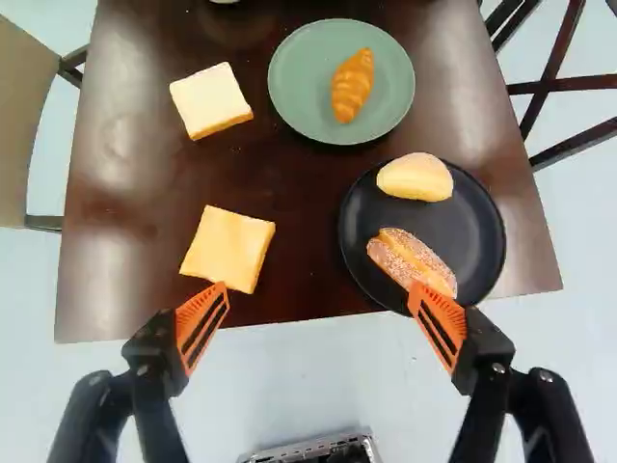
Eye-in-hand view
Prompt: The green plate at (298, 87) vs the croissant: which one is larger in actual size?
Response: green plate

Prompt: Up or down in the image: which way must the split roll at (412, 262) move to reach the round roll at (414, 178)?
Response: up

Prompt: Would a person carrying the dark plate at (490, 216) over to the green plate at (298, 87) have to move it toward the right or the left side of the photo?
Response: left

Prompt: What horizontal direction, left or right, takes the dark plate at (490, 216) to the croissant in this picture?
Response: left

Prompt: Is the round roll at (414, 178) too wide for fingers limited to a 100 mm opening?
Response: No.

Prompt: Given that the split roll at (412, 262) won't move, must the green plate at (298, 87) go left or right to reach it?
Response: right

